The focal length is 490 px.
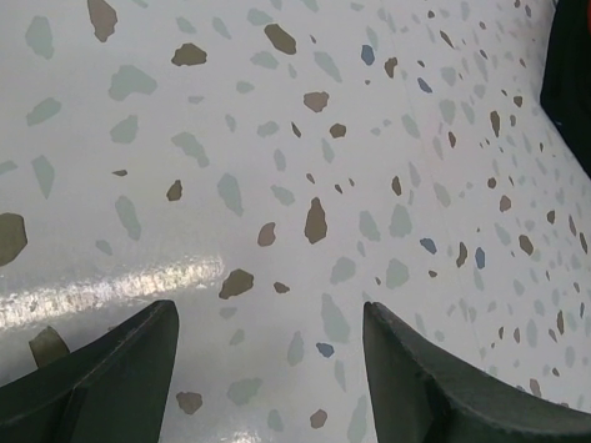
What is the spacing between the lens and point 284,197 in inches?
9.46

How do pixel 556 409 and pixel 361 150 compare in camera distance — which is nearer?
pixel 556 409

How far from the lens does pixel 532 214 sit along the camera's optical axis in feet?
1.319

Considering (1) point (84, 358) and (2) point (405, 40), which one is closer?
(1) point (84, 358)

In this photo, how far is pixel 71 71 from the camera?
0.189 meters

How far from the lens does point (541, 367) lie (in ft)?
1.158

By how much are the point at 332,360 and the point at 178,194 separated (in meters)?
0.108

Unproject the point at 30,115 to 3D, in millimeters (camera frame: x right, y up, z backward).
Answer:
(-96, 38, -176)

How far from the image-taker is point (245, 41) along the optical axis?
0.819ft

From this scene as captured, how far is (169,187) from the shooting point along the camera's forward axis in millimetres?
203

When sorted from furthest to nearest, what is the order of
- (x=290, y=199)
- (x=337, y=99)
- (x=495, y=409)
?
1. (x=337, y=99)
2. (x=290, y=199)
3. (x=495, y=409)

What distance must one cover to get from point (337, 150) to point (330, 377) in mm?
122

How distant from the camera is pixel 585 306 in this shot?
1.387ft

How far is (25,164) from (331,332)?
15.1 cm

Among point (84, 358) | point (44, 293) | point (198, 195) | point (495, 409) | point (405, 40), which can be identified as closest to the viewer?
point (495, 409)

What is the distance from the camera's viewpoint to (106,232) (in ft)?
0.599

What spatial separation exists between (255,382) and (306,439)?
0.122 feet

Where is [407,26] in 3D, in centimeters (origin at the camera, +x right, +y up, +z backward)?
(8.0, 13.9, -34.9)

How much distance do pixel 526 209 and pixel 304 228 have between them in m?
0.240

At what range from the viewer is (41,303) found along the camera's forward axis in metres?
0.163

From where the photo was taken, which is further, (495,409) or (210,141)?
(210,141)

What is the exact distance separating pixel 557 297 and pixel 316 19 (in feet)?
0.957

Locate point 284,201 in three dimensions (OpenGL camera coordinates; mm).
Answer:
(-6, 10, -240)
